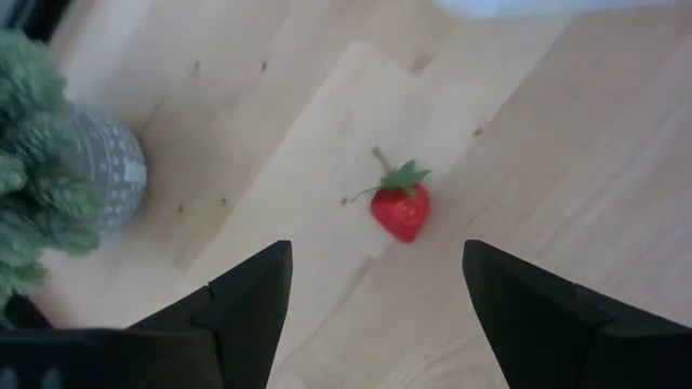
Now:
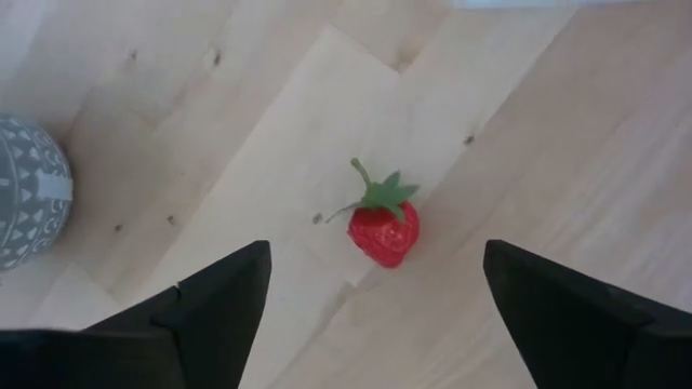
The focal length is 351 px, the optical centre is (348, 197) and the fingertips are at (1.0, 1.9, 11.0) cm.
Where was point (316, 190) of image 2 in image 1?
[343, 176]
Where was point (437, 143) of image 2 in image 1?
[448, 134]
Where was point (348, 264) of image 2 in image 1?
[369, 239]
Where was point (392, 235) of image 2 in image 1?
[406, 212]
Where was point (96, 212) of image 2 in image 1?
[165, 193]
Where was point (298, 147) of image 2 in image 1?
[329, 139]
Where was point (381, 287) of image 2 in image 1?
[397, 260]
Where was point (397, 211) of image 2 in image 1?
[410, 191]
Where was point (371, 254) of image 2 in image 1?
[389, 229]
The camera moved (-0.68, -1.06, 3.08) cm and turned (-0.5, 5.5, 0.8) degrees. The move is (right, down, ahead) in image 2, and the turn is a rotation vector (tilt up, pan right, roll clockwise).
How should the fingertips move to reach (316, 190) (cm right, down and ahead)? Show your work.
Match in image 1: (343, 176)
Lens distortion: small
Without the rotation = (343, 176) rotated by (0.5, -5.5, -0.8) degrees = (309, 173)
Shift in y = 173 - 190 = -17 px
Pixels from centre = 173 - 197 = -24 px
Depth = (focal length * move down - pixels from centre * move ahead) / shift = (351 * (-1.06) - (-24) * 3.08) / (-17) = (-372.06 - (-73.92)) / (-17) = -298.14 / (-17) = 17.5 cm
Right of the camera = (x - centre x) * depth / focal length = (316 - 348) * 17.5 / 351 = -1.6 cm
Down from the camera = (y - centre y) * depth / focal length = (190 - 197) * 17.5 / 351 = -0.3 cm
Offset = (right, down, depth) - fingertips = (-1.6, -0.3, 17.5) - (1.0, 1.9, 11.0) = (-2.6, -2.2, 6.5) cm
If I closed now, would that point be between the fingertips? no
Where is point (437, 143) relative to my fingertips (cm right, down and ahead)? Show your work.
Match in image 1: (448, 134)
Lens distortion: small
Without the rotation = (448, 134) rotated by (0.5, -5.5, -0.8) degrees = (412, 131)
Shift in x = 412 - 437 = -25 px
Pixels from centre = 412 - 348 = 64 px
Depth = (focal length * move right - pixels from centre * move ahead) / shift = (351 * (-0.68) - 64 * 3.08) / (-25) = (-238.68 - 197.12) / (-25) = -435.8 / (-25) = 17.4 cm
Right of the camera = (x - centre x) * depth / focal length = (437 - 348) * 17.4 / 351 = 4.4 cm
Down from the camera = (y - centre y) * depth / focal length = (143 - 197) * 17.4 / 351 = -2.7 cm
Offset = (right, down, depth) - fingertips = (4.4, -2.7, 17.4) - (1.0, 1.9, 11.0) = (3.4, -4.6, 6.4) cm
If I closed now, would that point be between the fingertips? no
